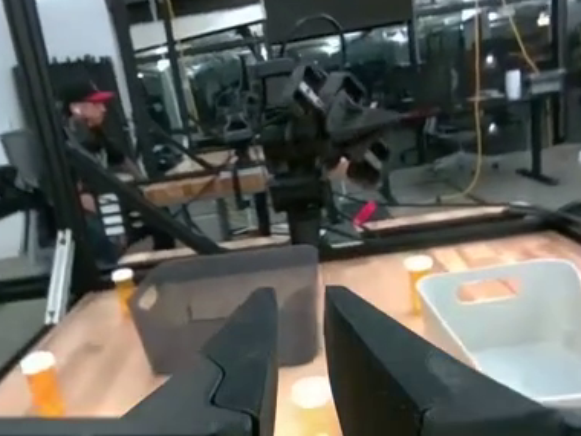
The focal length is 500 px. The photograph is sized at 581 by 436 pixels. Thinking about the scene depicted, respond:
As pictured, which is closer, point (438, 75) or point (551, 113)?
point (438, 75)

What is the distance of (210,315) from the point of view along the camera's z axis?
61.0 centimetres

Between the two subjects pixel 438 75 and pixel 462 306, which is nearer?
pixel 462 306

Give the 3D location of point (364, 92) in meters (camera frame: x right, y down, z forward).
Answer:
(0.094, -0.161, 0.651)

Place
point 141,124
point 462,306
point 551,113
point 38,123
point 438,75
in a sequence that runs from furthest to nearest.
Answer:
point 551,113
point 438,75
point 141,124
point 38,123
point 462,306

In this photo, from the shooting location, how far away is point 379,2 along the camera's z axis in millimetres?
4446

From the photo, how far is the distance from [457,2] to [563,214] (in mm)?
4166

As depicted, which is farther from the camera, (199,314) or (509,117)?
(509,117)

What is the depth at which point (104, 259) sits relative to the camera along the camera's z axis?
0.812 meters

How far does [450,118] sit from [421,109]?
0.352 m

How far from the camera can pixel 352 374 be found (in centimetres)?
8.4

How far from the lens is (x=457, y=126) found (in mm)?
4424

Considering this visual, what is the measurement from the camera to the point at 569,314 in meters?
0.434

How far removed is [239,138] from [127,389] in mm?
1235

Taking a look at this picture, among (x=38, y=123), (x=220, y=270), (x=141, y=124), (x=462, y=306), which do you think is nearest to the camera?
(x=462, y=306)

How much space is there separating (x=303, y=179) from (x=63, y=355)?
1.275ft

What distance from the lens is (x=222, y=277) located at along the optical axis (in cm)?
59.8

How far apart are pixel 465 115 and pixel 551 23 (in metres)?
1.124

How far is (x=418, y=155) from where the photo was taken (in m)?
4.659

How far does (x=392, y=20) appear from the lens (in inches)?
176.31

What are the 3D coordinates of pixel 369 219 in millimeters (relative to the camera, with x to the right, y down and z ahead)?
(138, 3, 892)

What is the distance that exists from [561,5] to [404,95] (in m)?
1.581

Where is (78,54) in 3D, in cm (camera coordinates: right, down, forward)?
(-158.2, -122.2, 365.4)
